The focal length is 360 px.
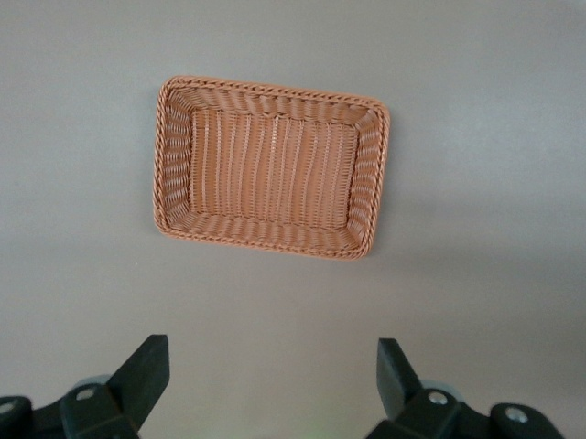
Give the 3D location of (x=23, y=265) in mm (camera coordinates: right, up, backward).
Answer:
(-496, -77, -640)

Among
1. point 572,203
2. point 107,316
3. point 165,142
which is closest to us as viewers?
point 165,142

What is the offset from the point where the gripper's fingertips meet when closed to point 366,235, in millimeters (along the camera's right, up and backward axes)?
(119, 44, -379)

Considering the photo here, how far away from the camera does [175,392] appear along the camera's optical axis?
0.671m

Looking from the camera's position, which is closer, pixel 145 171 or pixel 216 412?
pixel 145 171

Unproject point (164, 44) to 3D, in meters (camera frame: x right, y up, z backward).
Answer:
(-0.212, 0.289, -0.568)

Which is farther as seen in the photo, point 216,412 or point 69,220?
point 216,412

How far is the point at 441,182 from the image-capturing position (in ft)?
1.930

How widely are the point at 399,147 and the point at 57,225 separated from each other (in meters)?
0.609

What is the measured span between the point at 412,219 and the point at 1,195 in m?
0.717

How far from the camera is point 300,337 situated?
2.109 feet

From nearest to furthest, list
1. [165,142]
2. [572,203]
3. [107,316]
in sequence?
[165,142] → [572,203] → [107,316]

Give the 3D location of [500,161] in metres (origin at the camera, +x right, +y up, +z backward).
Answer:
(0.336, 0.102, -0.579)

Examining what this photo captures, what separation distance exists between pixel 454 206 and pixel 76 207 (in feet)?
2.140

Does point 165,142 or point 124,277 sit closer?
point 165,142

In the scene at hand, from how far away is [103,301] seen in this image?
64.5 cm

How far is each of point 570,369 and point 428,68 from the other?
58.8 cm

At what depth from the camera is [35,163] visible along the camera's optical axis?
0.608 m

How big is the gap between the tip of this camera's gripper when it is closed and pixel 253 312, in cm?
48.9

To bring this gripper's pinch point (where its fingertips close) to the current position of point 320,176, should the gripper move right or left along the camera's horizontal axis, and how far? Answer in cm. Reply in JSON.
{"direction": "right", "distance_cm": 5.0}

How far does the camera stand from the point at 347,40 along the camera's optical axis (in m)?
0.557

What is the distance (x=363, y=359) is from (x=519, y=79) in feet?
1.766

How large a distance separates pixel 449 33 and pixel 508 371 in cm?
59.3

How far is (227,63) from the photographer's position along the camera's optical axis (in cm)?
56.9

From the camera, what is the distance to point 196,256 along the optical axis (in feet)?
2.051

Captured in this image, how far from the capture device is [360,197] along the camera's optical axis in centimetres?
56.6

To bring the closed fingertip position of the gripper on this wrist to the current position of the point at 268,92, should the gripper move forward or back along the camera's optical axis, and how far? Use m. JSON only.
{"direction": "forward", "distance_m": 0.352}
